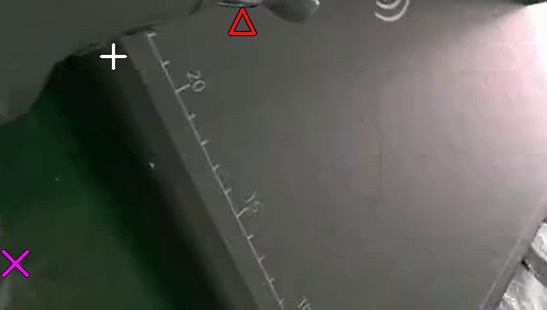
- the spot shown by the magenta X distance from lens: 0.189 m
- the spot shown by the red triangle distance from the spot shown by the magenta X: 0.109 m
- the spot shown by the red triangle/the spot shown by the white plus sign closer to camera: the spot shown by the white plus sign
